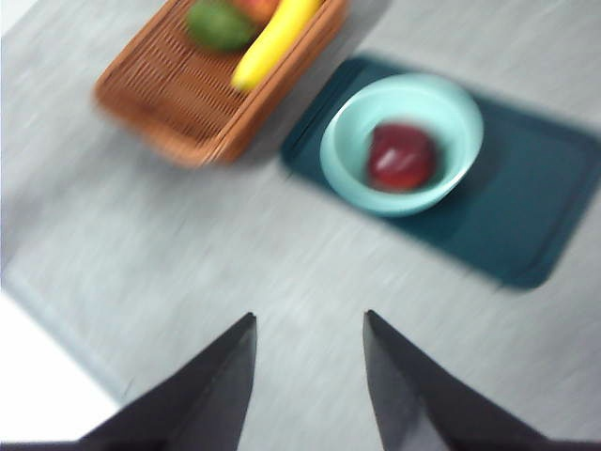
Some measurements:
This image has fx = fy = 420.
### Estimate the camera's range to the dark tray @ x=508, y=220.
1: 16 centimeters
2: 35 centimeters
2

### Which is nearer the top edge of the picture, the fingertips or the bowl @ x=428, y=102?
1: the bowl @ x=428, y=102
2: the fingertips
1

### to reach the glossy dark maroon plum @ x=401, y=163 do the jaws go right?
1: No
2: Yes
2

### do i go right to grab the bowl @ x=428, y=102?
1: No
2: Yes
2

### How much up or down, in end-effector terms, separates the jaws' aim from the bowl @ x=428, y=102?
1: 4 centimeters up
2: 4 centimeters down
1

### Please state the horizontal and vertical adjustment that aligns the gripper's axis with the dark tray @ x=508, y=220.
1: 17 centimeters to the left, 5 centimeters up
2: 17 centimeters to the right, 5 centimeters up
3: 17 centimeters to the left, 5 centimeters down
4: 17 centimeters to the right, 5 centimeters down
4

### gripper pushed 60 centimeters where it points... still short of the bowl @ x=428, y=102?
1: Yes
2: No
2

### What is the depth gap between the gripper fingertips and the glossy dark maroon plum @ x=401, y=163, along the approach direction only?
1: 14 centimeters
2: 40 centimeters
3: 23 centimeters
3

